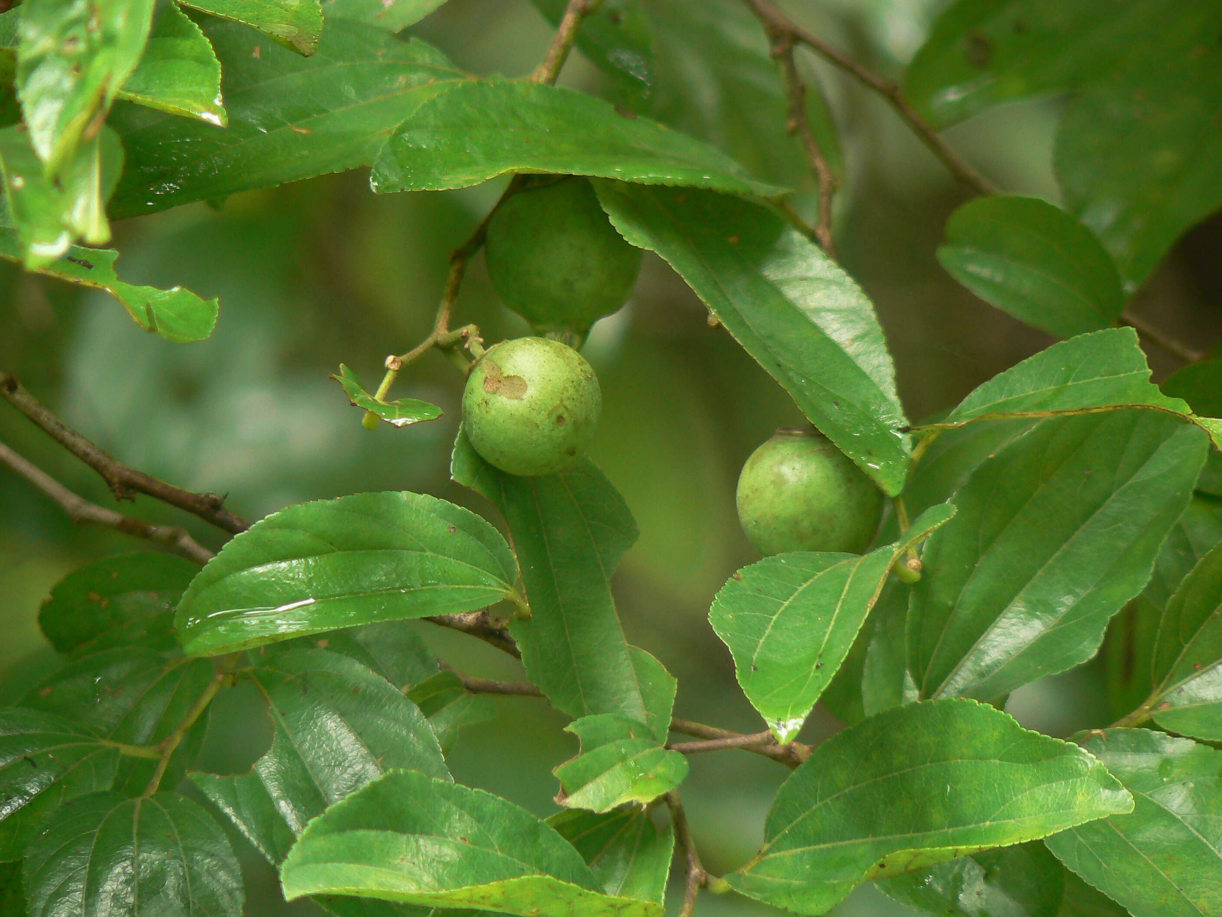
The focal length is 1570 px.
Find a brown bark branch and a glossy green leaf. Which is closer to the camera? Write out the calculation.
Brown bark branch: at (803, 127), depth ≈ 28.8 cm
Glossy green leaf: at (545, 142), depth ≈ 21.9 cm
Comparison: 21.9 < 28.8
Answer: glossy green leaf
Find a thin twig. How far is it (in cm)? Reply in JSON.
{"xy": [677, 725], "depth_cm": 23.2}
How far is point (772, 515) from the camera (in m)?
0.226
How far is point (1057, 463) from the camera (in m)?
0.226
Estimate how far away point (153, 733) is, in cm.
23.2
